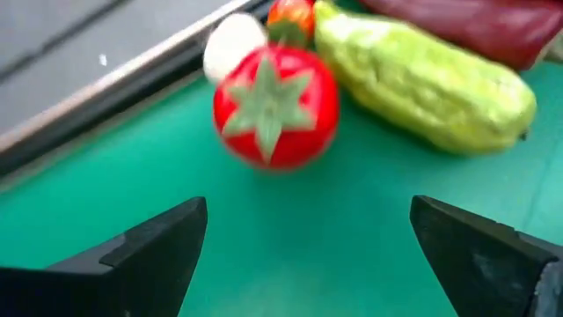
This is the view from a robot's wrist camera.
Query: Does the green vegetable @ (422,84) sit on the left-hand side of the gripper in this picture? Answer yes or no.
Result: No.
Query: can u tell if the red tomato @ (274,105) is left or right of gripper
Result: Left.
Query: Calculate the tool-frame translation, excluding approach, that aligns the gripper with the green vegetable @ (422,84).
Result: 6 cm right; 4 cm up.
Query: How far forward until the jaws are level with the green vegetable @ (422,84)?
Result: 5 cm.
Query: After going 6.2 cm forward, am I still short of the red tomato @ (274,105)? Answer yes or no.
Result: No.
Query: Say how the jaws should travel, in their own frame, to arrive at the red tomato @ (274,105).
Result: 2 cm left; 3 cm up; 4 cm forward.
